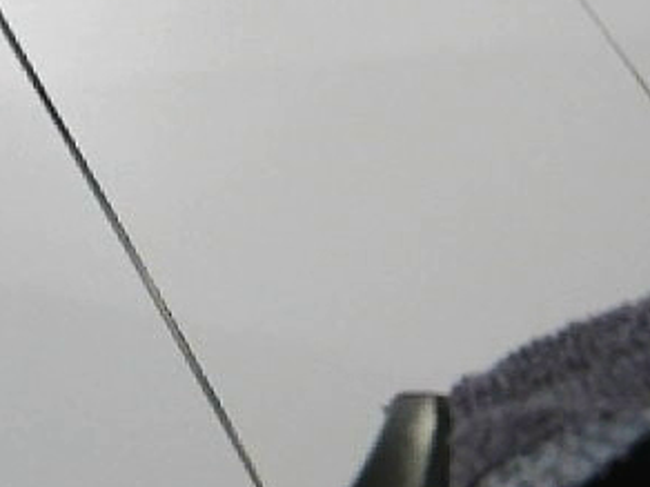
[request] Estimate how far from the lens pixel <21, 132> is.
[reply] 90.8 centimeters
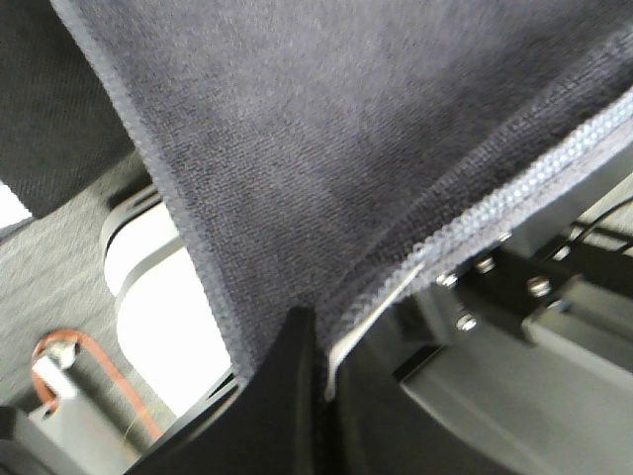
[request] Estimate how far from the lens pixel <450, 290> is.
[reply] 31.6 centimeters
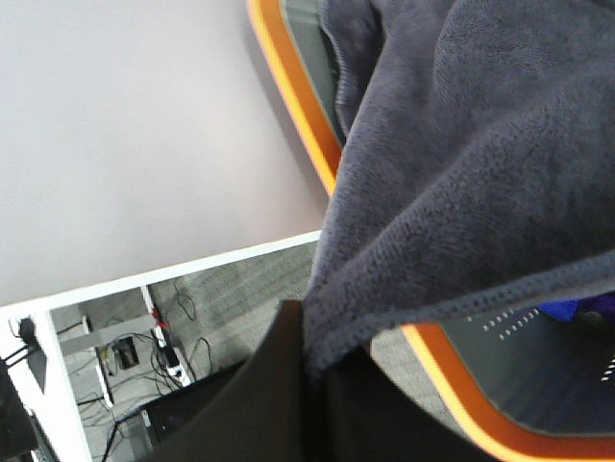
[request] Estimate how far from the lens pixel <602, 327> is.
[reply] 37.3 centimeters
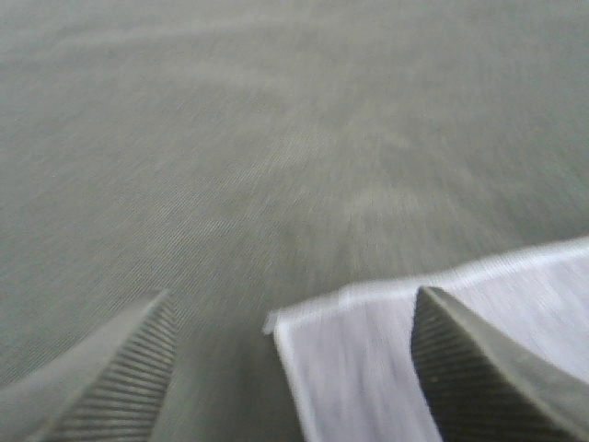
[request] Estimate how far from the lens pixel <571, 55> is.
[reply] 42.0 centimeters
